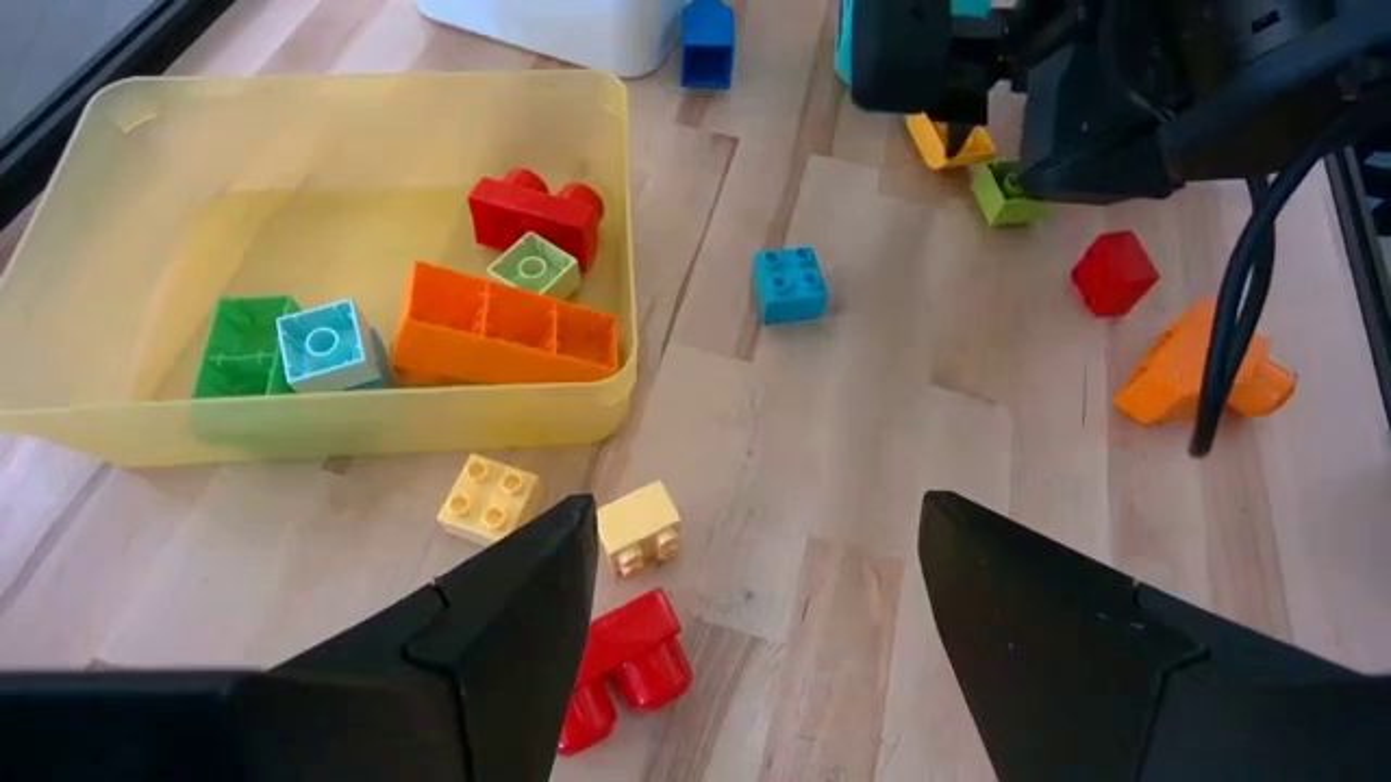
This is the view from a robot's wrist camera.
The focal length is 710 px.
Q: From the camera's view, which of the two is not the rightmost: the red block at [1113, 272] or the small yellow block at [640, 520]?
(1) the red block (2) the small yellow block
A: 2
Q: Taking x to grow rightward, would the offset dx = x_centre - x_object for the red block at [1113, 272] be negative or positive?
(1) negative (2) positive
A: 1
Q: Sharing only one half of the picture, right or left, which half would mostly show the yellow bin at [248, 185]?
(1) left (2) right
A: 1
